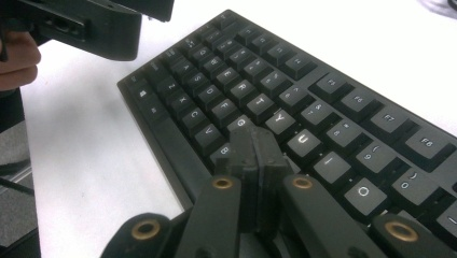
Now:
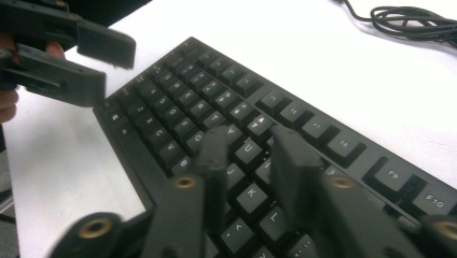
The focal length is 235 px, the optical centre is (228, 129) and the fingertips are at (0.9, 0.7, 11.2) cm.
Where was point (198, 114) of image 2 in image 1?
[240, 96]
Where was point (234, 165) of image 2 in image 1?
[285, 157]
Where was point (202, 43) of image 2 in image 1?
[241, 17]
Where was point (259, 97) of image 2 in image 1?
[313, 80]
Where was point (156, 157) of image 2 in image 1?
[191, 142]
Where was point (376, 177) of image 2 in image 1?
out of view
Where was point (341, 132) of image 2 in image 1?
[421, 128]
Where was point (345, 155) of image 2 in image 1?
[430, 156]
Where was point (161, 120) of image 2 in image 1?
[196, 100]
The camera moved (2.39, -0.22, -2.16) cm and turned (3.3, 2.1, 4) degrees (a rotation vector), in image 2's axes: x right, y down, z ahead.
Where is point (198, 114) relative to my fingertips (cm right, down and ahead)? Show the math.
In image 1: (240, 96)
Lens distortion: small
Without the rotation = (240, 96) rotated by (-3.3, -2.1, -4) degrees = (229, 109)
Parallax in x = 229 - 198 = 31 px
Pixels from centre = 229 - 228 = 1 px
Depth = (focal length * move right - pixels from centre * move ahead) / parallax = (235 * 2.39 - 1 * (-2.16)) / 31 = (561.65 - (-2.16)) / 31 = 563.81 / 31 = 18.2 cm
Right of the camera = (x - centre x) * depth / focal length = (198 - 228) * 18.2 / 235 = -2.3 cm
Down from the camera = (y - centre y) * depth / focal length = (114 - 129) * 18.2 / 235 = -1.2 cm
From the fingertips = (right, down, depth) - fingertips = (-2.3, -1.2, 18.2) - (0.9, 0.7, 11.2) = (-3.2, -1.9, 7.0) cm
If I closed now, would that point be between the fingertips? no
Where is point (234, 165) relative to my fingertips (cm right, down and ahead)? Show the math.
In image 1: (285, 157)
Lens distortion: small
Without the rotation = (285, 157) rotated by (-3.3, -2.1, -4) degrees = (279, 167)
Parallax in x = 279 - 234 = 45 px
Pixels from centre = 279 - 228 = 51 px
Depth = (focal length * move right - pixels from centre * move ahead) / parallax = (235 * 2.39 - 51 * (-2.16)) / 45 = (561.65 - (-110.16)) / 45 = 671.81 / 45 = 14.9 cm
Right of the camera = (x - centre x) * depth / focal length = (234 - 228) * 14.9 / 235 = 0.4 cm
Down from the camera = (y - centre y) * depth / focal length = (165 - 129) * 14.9 / 235 = 2.3 cm
From the fingertips = (right, down, depth) - fingertips = (0.4, 2.3, 14.9) - (0.9, 0.7, 11.2) = (-0.5, 1.6, 3.7) cm
If I closed now, would that point be between the fingertips? no
